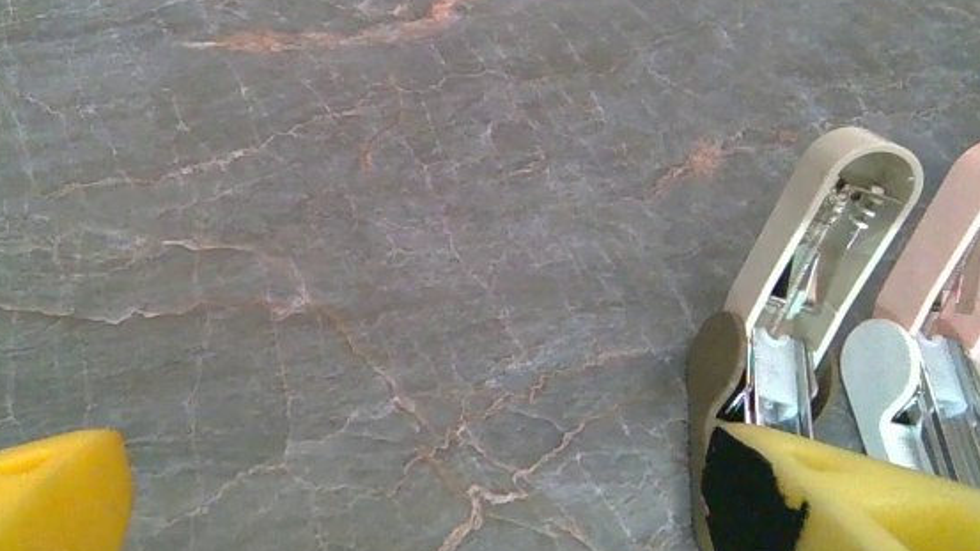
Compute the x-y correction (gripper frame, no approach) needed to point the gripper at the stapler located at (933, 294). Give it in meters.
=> Right: 0.137 m / down: 0.029 m.
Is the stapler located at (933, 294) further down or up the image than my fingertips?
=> Up.
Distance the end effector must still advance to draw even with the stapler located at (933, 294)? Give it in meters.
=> 0.088 m.
